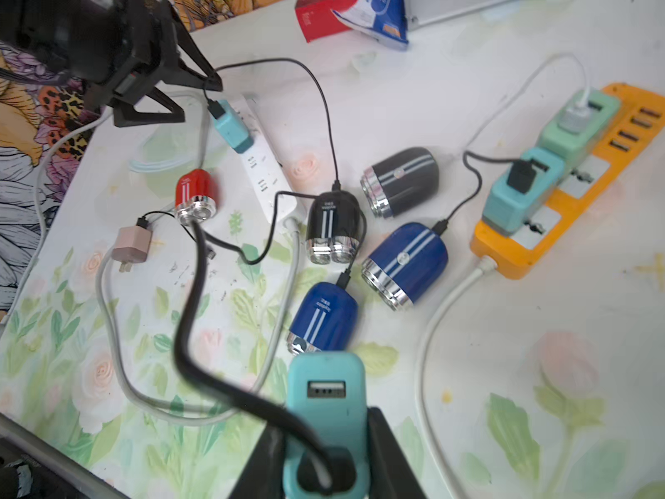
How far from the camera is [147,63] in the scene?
24.5 cm

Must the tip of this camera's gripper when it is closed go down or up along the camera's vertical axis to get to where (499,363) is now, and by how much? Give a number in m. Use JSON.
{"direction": "down", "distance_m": 0.028}

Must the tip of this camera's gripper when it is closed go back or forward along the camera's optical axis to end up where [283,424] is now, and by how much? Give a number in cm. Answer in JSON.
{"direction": "back", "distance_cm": 2.7}

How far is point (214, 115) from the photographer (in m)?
0.323

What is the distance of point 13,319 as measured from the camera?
1.499 ft

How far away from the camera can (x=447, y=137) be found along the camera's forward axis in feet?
0.964

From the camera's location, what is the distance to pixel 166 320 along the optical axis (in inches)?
13.41

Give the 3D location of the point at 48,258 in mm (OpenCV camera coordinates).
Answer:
(-503, 14, 480)

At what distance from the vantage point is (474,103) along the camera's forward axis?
0.296 metres

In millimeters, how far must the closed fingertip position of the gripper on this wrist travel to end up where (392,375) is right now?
161

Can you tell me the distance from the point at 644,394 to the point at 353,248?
0.727 feet

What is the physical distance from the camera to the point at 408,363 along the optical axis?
0.775 feet

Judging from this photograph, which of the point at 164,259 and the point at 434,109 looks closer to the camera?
the point at 434,109

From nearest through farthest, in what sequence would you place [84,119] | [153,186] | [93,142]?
1. [153,186]
2. [93,142]
3. [84,119]

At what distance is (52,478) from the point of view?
12.40 inches

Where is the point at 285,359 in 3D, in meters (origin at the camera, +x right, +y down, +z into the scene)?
(-0.047, 0.102, 0.273)

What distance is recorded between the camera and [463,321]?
23.3 cm

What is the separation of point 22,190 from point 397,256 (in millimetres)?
743

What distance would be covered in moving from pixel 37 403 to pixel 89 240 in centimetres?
22.8

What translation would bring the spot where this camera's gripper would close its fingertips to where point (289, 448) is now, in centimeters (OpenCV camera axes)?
(-0.9, -0.7, -2.4)

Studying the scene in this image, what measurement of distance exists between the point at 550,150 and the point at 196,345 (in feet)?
1.188

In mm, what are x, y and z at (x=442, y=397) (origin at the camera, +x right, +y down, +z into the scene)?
(87, 110, 221)

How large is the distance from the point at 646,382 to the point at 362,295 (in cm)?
20.2

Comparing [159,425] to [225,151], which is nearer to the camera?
[159,425]

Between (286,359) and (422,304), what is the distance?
0.140 m

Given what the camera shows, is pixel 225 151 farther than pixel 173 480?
Yes

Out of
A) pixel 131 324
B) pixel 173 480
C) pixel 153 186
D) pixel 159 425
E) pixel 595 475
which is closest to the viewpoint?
pixel 595 475
